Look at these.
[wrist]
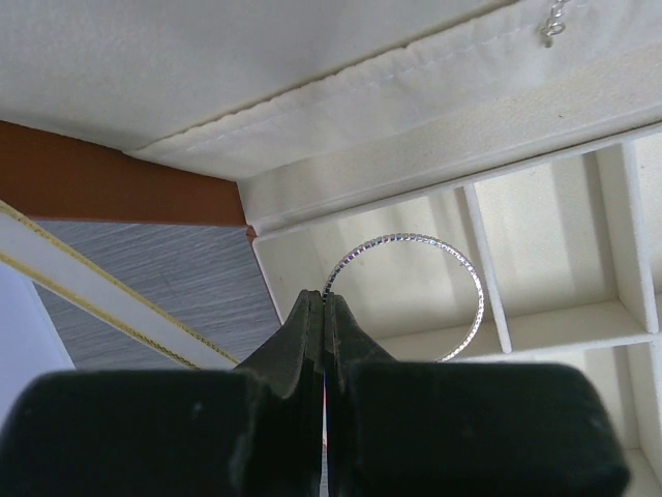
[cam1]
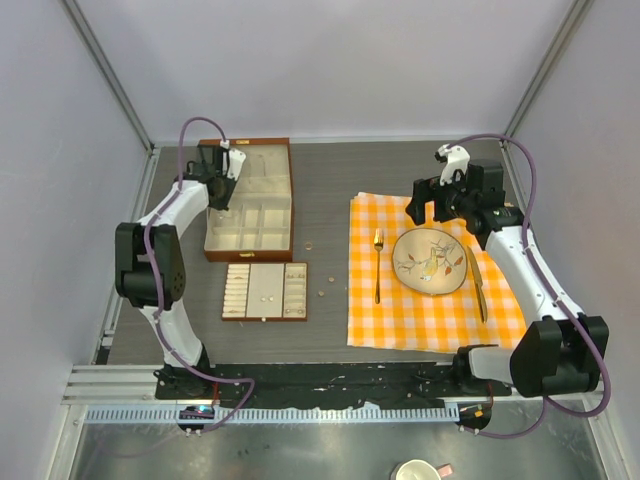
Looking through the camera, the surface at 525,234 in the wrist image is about seven inches away.
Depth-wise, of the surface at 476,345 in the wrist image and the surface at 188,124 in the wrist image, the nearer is the surface at 188,124 in the wrist image.
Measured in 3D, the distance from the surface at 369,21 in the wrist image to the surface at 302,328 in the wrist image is three inches.
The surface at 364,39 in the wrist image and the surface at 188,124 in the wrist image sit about two inches from each other.
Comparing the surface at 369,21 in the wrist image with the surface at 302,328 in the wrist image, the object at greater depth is the surface at 302,328 in the wrist image.
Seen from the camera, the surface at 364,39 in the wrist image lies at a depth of three inches.
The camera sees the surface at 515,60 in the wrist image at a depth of four inches.
